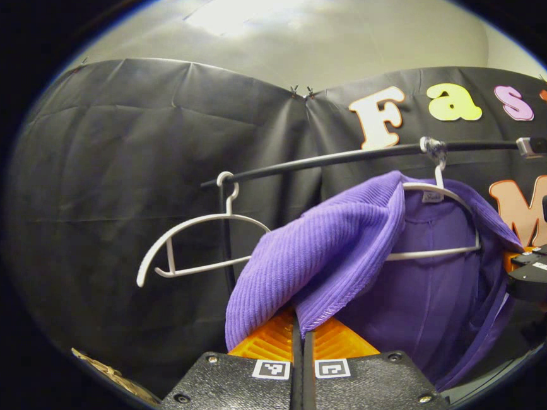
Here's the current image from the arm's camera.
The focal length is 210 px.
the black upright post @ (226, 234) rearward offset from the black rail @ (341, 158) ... 9.2 centimeters
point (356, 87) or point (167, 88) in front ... point (167, 88)
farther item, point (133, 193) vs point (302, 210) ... point (302, 210)
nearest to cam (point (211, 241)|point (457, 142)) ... point (457, 142)
